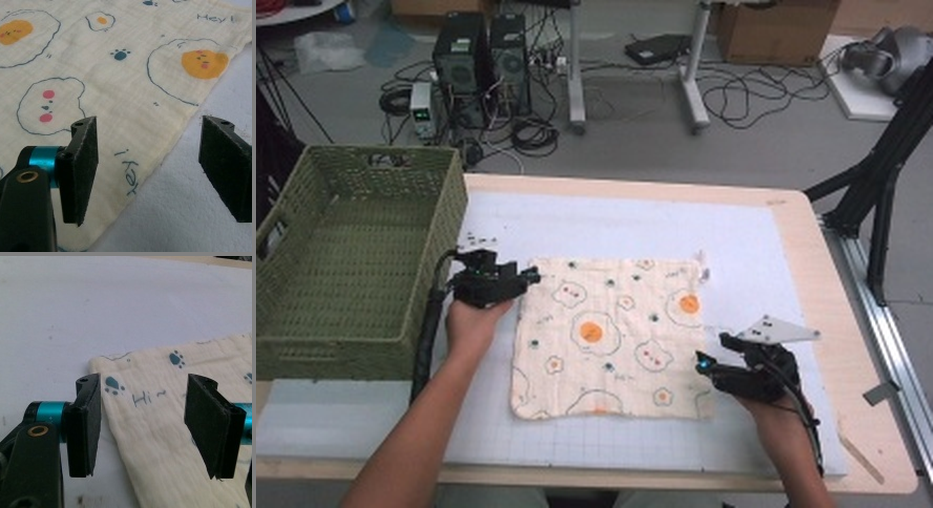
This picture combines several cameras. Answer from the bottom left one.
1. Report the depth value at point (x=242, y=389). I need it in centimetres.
~19.7 cm
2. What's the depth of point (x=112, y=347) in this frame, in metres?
~0.179 m
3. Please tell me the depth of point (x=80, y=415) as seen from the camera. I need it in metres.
~0.072 m
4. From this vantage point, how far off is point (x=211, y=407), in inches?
~3.2 in
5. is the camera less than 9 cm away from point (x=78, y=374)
No
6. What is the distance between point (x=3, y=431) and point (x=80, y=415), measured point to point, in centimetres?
~6.8 cm
